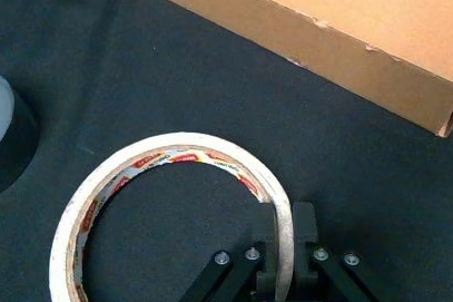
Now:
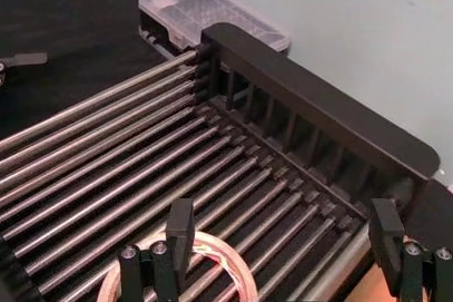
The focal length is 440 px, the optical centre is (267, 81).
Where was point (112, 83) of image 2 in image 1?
out of view
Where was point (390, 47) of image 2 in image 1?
out of view
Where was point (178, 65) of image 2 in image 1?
out of view
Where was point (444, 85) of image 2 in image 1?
out of view
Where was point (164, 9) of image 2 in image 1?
out of view
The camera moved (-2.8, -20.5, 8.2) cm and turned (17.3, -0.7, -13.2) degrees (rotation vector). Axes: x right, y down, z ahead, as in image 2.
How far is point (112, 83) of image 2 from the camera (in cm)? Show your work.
Same point in image 1: out of view, so can't triangulate
Depth by eye ≈ 44.1 cm
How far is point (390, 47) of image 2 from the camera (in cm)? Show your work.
Same point in image 1: out of view, so can't triangulate
Depth by eye ≈ 37.8 cm
